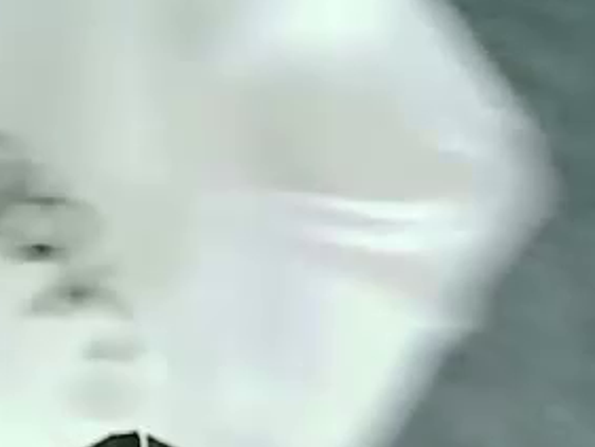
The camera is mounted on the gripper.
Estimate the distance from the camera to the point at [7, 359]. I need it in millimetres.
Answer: 158mm
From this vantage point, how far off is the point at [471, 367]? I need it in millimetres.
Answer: 170mm
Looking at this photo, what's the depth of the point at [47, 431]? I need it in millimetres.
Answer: 164mm
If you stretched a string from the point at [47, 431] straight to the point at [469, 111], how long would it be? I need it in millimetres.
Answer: 88mm
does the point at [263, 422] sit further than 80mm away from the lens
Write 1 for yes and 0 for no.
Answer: 1
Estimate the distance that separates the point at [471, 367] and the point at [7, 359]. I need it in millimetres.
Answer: 79mm
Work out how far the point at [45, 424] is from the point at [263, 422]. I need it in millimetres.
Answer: 38mm
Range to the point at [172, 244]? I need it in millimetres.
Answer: 152mm
